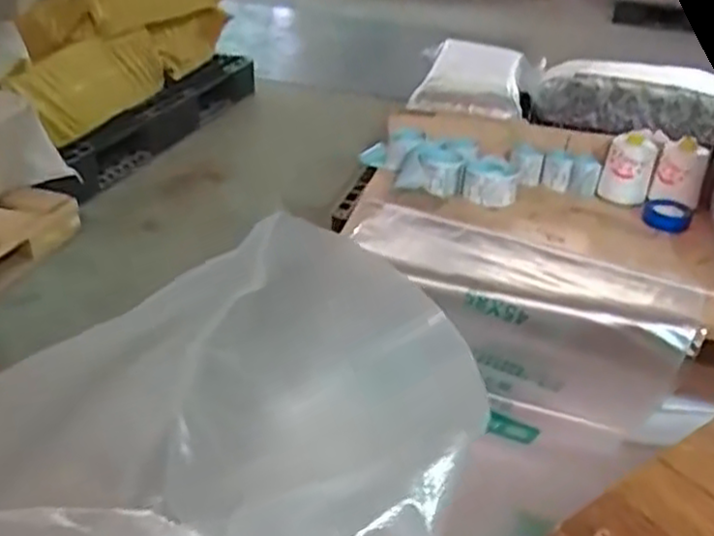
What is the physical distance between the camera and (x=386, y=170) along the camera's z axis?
129.3 centimetres

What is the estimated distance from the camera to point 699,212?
1.200 meters

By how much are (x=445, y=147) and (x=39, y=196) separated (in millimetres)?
1112

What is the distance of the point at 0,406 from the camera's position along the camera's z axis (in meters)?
0.358

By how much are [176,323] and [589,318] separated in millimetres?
611

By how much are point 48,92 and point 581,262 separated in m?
1.797

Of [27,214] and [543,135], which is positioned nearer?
[543,135]

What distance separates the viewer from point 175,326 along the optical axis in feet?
1.625

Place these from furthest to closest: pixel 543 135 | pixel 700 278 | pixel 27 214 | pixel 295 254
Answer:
pixel 27 214 → pixel 543 135 → pixel 700 278 → pixel 295 254

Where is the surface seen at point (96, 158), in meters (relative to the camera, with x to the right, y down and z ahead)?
(-0.815, -0.343, 2.273)

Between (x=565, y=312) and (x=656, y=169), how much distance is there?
434 millimetres

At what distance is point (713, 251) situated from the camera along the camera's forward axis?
1.136m

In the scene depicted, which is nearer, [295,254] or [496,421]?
[295,254]

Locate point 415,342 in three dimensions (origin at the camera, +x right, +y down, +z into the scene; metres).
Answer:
(0.043, 0.055, 0.531)

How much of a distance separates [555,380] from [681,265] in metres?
0.317

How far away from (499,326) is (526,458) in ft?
0.561

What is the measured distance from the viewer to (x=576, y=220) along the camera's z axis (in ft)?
4.040

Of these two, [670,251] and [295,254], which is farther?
[670,251]

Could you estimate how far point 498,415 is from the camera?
1.000m

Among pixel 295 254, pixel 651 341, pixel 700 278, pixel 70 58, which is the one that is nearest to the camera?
pixel 295 254

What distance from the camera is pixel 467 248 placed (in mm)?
1056

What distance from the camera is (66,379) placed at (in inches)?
15.34

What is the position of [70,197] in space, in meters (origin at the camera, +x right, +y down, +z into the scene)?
(-0.759, -0.186, 1.924)
